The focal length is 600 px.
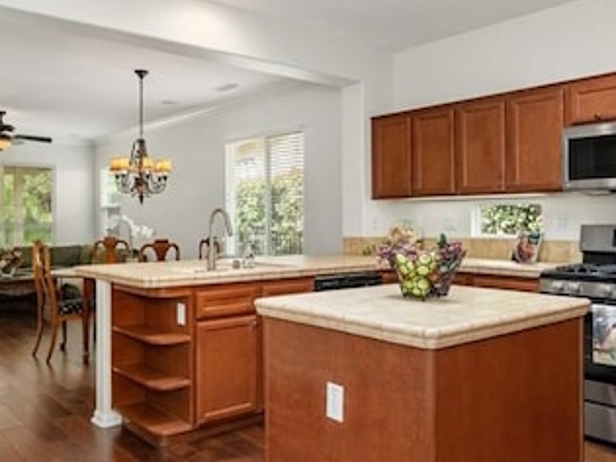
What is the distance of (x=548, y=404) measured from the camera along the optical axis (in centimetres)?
212

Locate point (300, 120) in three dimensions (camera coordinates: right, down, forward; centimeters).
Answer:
(-10, -120, 649)

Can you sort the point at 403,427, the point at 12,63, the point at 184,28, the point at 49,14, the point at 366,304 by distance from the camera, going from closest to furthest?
the point at 403,427, the point at 366,304, the point at 49,14, the point at 184,28, the point at 12,63

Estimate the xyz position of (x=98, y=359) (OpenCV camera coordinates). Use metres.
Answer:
(-1.32, 0.80, 3.70)

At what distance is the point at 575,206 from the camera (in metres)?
4.31

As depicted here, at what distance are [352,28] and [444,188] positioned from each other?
1.45 meters

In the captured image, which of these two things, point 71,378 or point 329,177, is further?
point 329,177

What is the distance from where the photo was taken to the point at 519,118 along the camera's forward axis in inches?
167

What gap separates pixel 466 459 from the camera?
1805 mm

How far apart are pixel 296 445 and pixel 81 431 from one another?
6.29 feet

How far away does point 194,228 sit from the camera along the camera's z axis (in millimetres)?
8191

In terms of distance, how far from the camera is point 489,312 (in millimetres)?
1986

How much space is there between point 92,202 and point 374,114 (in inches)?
291

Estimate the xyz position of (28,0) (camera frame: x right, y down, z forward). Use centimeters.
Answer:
(-156, -128, 324)

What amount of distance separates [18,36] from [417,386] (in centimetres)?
443

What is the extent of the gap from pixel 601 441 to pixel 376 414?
2274mm

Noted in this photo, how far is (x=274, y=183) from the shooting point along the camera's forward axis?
22.7 ft

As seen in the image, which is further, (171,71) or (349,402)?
(171,71)

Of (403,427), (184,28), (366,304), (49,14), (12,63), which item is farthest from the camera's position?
(12,63)

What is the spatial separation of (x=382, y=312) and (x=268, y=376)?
1.77 feet

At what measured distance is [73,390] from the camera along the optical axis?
4.29 m

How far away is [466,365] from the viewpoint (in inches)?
70.8

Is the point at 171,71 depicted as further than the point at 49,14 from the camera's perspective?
Yes
